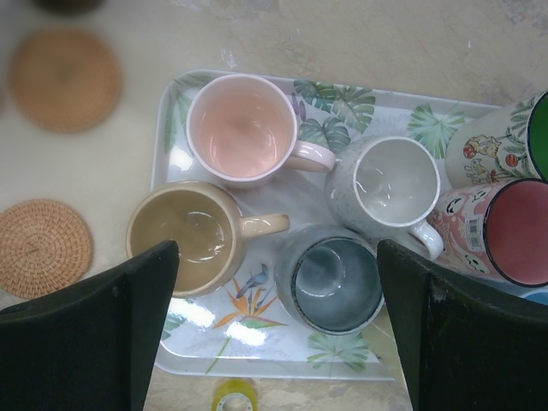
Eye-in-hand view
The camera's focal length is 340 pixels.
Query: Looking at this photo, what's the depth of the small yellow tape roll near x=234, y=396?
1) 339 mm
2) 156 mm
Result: 1
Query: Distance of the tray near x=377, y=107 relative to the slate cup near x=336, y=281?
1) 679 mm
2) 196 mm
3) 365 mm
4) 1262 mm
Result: 2
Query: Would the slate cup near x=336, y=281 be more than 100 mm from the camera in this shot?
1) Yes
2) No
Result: 1
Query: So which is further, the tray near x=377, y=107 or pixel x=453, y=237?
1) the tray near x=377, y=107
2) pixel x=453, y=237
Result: 1
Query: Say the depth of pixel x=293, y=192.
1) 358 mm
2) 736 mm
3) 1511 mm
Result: 1
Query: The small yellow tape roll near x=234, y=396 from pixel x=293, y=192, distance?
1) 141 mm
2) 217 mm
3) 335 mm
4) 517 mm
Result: 2
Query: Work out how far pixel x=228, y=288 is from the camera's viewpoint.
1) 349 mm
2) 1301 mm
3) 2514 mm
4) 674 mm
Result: 1
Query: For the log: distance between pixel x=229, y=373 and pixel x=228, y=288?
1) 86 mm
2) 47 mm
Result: 1
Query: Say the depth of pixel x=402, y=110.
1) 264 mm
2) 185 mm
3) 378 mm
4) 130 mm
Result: 3
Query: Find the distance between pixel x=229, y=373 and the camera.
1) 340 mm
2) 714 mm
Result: 1
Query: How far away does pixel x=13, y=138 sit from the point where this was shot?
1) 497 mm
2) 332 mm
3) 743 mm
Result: 2
